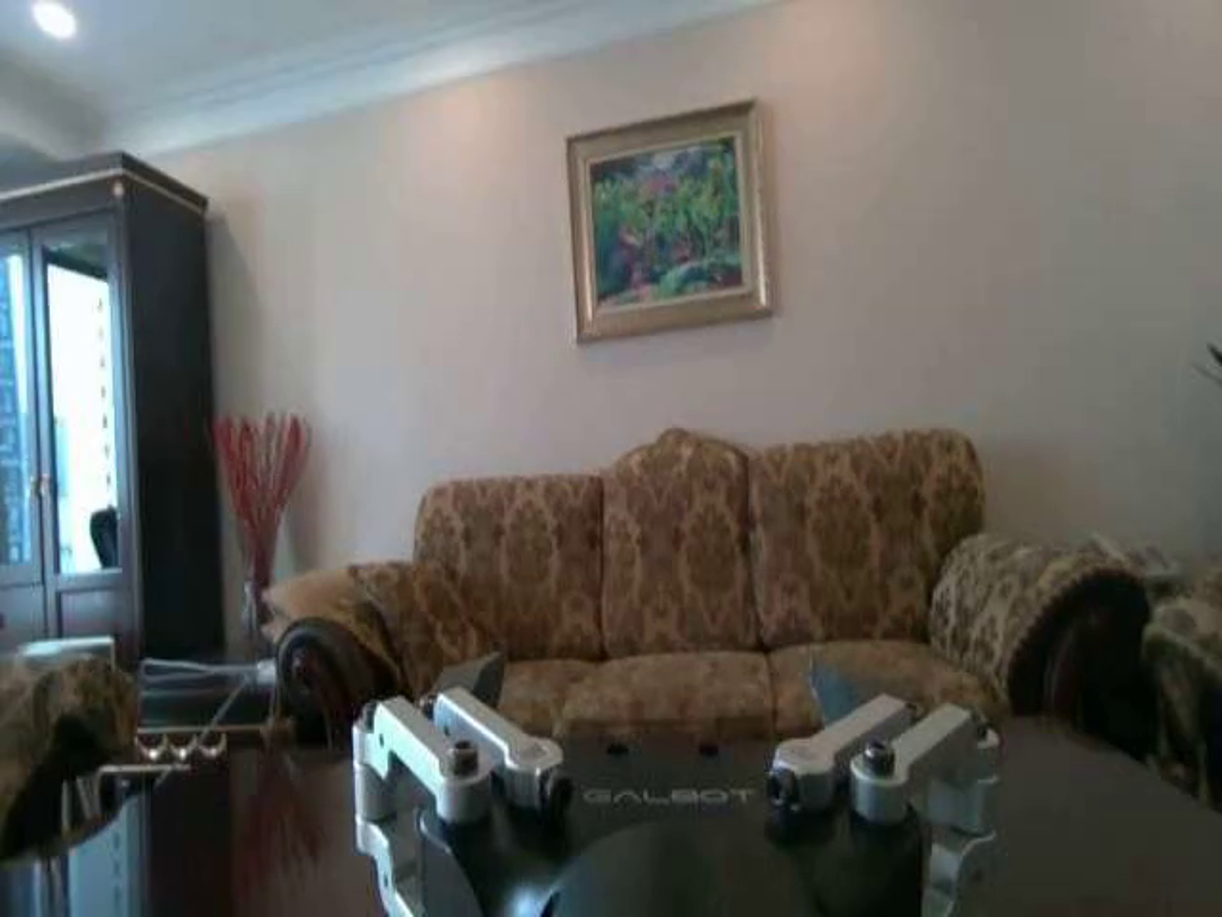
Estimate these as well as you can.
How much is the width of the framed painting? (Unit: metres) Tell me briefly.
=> About 0.78 m.
